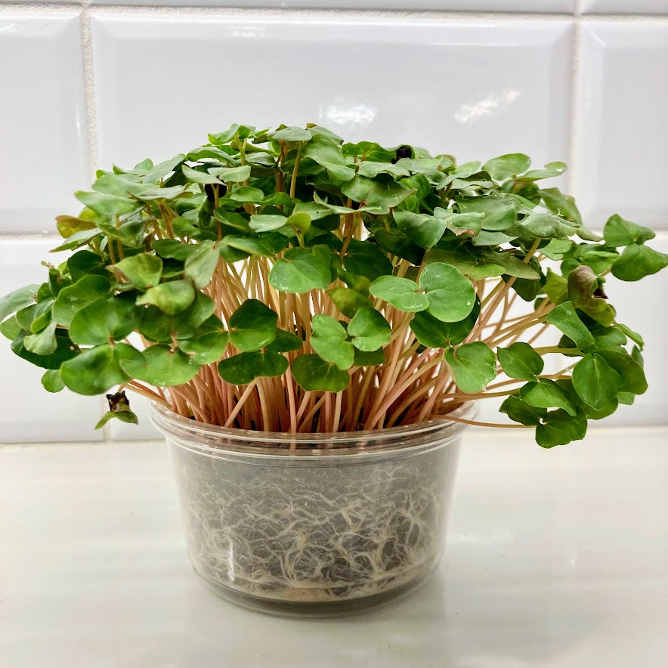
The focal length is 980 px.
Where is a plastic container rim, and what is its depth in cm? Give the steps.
Position in the image: (309, 442)
Edges: (157, 428), (459, 435)
Size in pixels = √((459 − 157)² + (435 − 428)²) = 302 px
Actual size ≈ 11.4 cm
Distance from the camera = focal length × actual size ÷ size in pixels = 980 × 11.4 ÷ 302 = 37.0 cm
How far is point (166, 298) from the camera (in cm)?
31.2
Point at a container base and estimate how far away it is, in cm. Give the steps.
Position in the image: (316, 607)
Edges: (211, 591), (431, 575)
Size in pixels = √((431 − 211)² + (591 − 575)²) = 221 px
Actual size ≈ 8.9 cm
Distance from the camera = focal length × actual size ÷ size in pixels = 980 × 8.9 ÷ 221 = 39.5 cm
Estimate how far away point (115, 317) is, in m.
0.32
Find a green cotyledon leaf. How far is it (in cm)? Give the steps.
Position in the image: (302, 270)
Edges: (269, 279), (330, 261)
Size in pixels = √((330 − 269)² + (279 − 261)²) = 64 px
Actual size ≈ 2.1 cm
Distance from the camera = focal length × actual size ÷ size in pixels = 980 × 2.1 ÷ 64 = 32.2 cm
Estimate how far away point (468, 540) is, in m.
0.47
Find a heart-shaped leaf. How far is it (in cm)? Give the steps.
Position in the image: (161, 366)
Edges: (119, 363), (199, 368)
Size in pixels = √((199 − 119)² + (368 − 363)²) = 80 px
Actual size ≈ 2.6 cm
Distance from the camera = focal length × actual size ÷ size in pixels = 980 × 2.6 ÷ 80 = 31.9 cm
